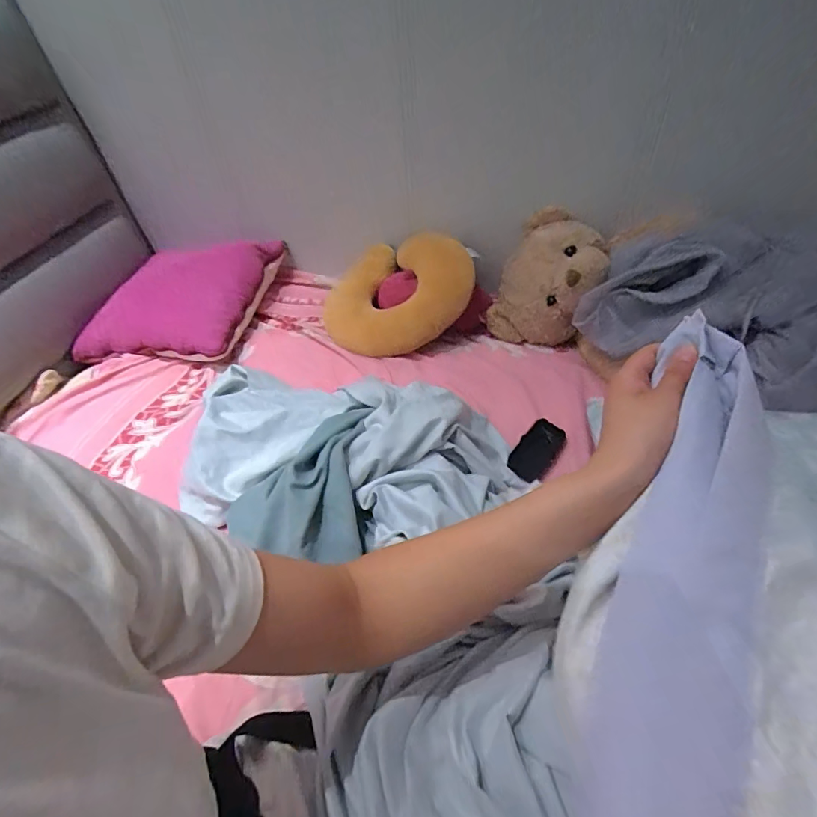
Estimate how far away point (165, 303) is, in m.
0.893
